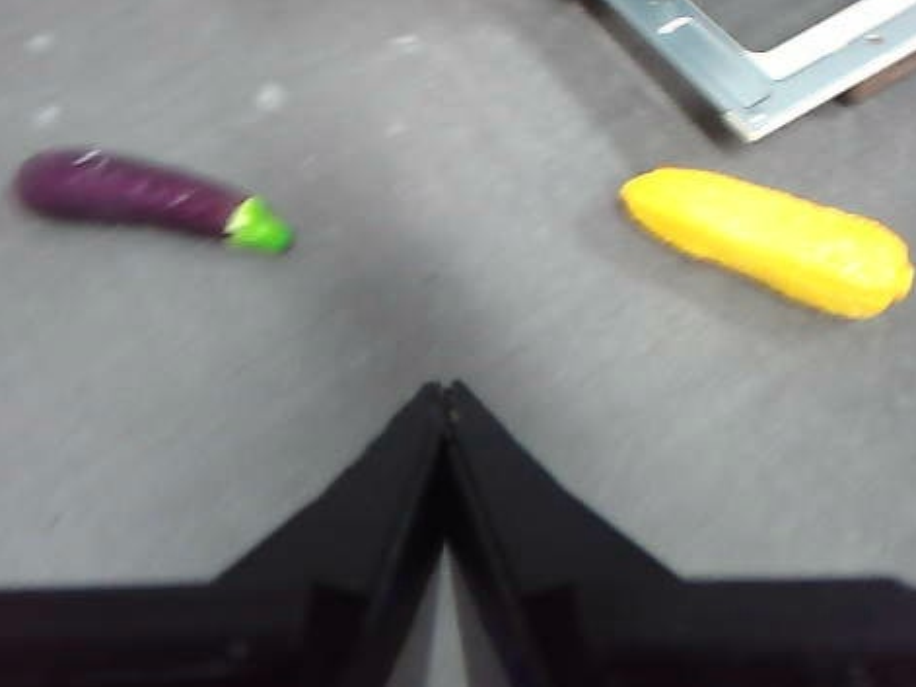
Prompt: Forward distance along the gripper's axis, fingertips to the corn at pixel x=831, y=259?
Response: Close to 10.1 inches.

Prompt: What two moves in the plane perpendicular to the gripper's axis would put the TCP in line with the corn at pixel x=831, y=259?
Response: It's 6.7 inches to the right and 3.0 inches down.

